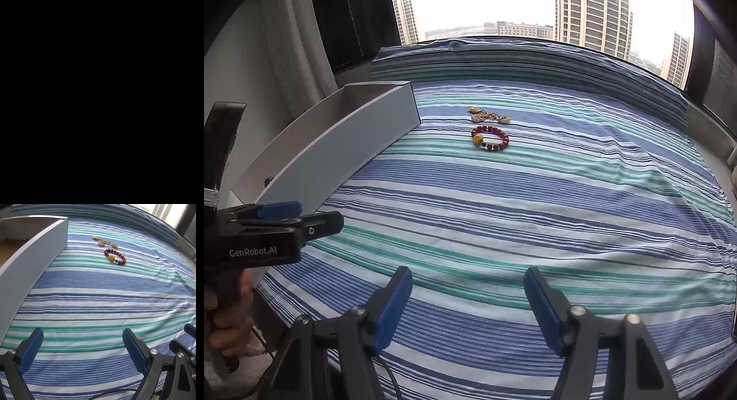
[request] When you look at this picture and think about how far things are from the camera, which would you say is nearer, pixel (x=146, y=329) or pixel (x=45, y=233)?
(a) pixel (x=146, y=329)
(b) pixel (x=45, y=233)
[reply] b
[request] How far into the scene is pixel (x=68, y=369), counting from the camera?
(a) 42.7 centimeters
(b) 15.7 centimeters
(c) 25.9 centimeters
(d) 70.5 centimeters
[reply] b
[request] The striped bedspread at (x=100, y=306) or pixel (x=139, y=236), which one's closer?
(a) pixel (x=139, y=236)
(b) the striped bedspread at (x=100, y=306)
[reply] b
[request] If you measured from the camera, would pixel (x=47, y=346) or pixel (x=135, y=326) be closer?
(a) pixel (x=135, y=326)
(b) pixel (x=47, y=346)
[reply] b
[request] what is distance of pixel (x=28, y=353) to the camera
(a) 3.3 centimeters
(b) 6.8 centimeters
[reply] b
